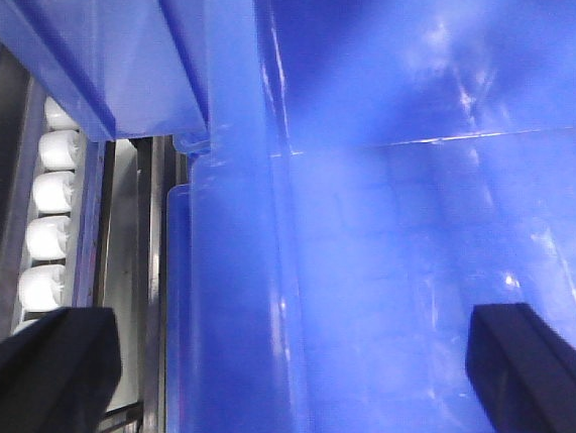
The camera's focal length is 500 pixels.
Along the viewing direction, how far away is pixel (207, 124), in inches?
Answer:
Roughly 13.2 in.
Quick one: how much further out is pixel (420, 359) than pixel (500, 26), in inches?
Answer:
About 1.6 in.
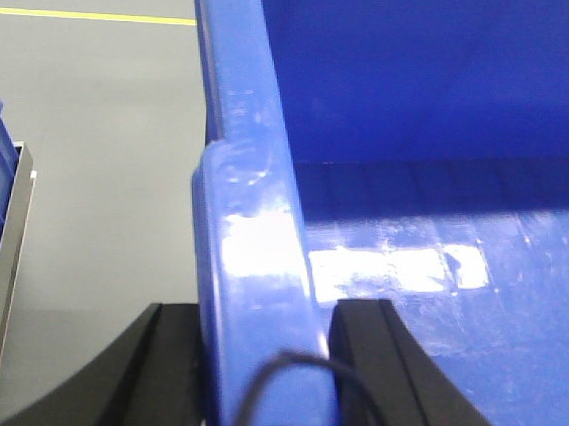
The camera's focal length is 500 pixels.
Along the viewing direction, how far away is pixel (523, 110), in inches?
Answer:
Roughly 12.1 in.
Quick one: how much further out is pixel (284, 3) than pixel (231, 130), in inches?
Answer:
About 5.1 in.
